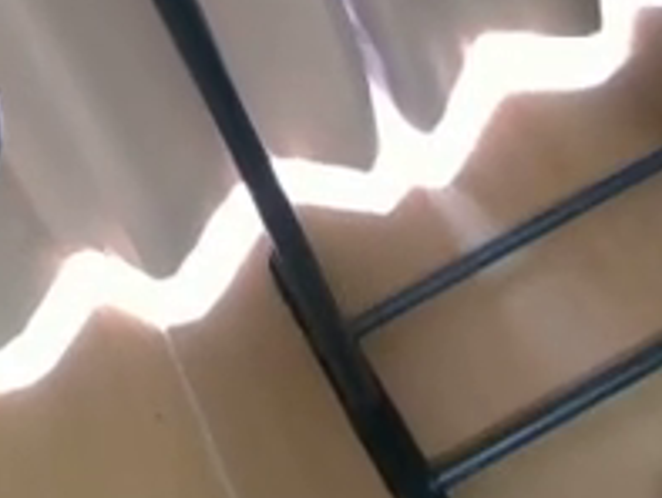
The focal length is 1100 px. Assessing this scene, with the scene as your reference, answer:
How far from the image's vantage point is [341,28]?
888 millimetres

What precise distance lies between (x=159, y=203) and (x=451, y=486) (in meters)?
0.327

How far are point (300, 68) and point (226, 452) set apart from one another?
0.325 metres

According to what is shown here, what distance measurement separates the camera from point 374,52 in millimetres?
942

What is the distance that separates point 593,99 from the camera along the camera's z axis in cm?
101.2

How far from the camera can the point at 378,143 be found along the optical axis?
99.8 centimetres

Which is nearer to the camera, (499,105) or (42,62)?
(42,62)

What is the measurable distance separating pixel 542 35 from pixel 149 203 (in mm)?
402

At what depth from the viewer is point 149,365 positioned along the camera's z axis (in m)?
0.975

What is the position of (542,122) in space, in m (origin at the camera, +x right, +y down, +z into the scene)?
(0.195, -0.118, 1.008)

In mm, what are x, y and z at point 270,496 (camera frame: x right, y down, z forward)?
(-48, 193, 872)

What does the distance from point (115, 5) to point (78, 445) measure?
1.262ft

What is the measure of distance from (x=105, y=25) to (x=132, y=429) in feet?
1.156

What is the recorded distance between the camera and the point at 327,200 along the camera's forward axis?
1.013m

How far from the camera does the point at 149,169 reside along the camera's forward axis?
2.915 feet

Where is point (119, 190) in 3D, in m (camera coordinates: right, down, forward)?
(-0.171, -0.048, 0.873)

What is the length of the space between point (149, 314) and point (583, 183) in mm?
409

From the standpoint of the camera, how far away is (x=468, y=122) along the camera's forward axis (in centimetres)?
102.5

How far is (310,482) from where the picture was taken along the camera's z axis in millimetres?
872
